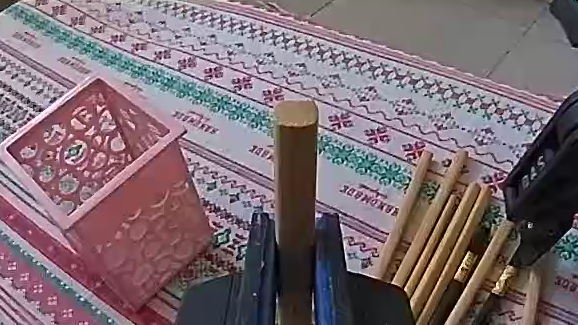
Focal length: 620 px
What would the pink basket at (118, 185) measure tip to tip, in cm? about 11.8 cm
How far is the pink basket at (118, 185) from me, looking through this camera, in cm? about 27.5 cm
